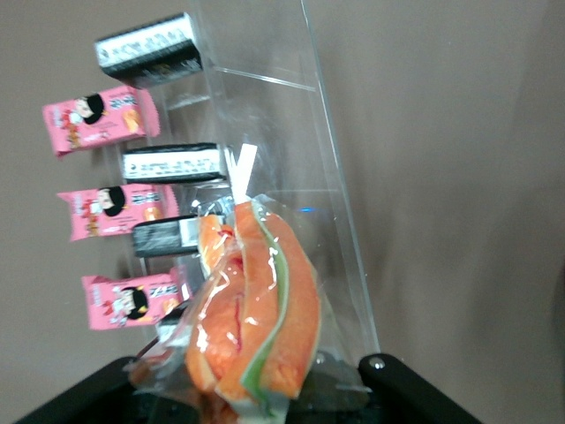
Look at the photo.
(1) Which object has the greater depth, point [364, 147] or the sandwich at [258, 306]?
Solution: Point [364, 147].
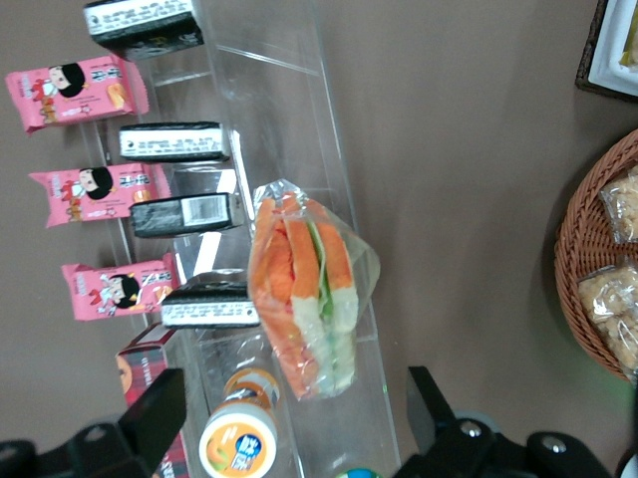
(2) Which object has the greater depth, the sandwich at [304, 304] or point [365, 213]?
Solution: Point [365, 213].
